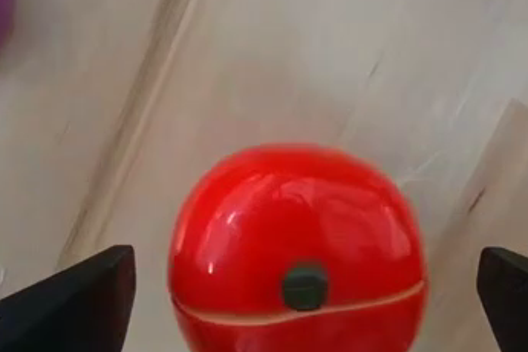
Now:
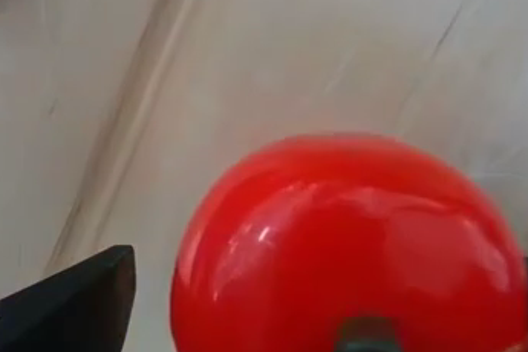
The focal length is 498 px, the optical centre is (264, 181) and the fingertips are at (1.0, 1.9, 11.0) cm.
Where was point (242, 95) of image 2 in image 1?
[217, 120]
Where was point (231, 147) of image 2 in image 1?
[208, 161]
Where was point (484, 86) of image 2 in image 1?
[405, 110]
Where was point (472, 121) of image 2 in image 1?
[398, 137]
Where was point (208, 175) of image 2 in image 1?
[190, 184]
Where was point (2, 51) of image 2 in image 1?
[24, 90]
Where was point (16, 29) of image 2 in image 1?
[36, 72]
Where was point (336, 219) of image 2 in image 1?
[285, 199]
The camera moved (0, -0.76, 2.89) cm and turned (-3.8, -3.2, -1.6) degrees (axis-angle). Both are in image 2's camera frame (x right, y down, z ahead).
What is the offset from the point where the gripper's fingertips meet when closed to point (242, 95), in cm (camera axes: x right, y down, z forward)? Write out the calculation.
In image 1: (217, 120)
Lens distortion: small
With the camera's turn undone = (217, 120) rotated by (3.8, 3.2, 1.6) degrees = (247, 86)
Disparity in y = 86 - 95 = -9 px, too small to triangulate
Depth by eye ≈ 11.1 cm
Right of the camera = (x - centre x) * depth / focal length = (242 - 264) * 11.1 / 498 = -0.5 cm
Down from the camera = (y - centre y) * depth / focal length = (95 - 181) * 11.1 / 498 = -1.9 cm
From the fingertips = (right, down, depth) - fingertips = (-0.5, -1.9, 11.1) - (1.0, 1.9, 11.0) = (-1.5, -3.8, 0.1) cm
Between the fingers? no
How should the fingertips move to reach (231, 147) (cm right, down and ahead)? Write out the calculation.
In image 1: (208, 161)
Lens distortion: small
With the camera's turn undone = (208, 161) rotated by (3.8, 3.2, 1.6) degrees = (237, 127)
Disparity in y = 127 - 147 = -20 px
Pixels from centre = 127 - 181 = -54 px
Depth = (focal length * move down - pixels from centre * move ahead) / disparity = (498 * (-0.76) - (-54) * 2.89) / (-20) = (-378.48 - (-156.06)) / (-20) = -222.42 / (-20) = 11.1 cm
Right of the camera = (x - centre x) * depth / focal length = (231 - 264) * 11.1 / 498 = -0.7 cm
Down from the camera = (y - centre y) * depth / focal length = (147 - 181) * 11.1 / 498 = -0.8 cm
From the fingertips = (right, down, depth) - fingertips = (-0.7, -0.8, 11.1) - (1.0, 1.9, 11.0) = (-1.7, -2.7, 0.1) cm
Between the fingers? no
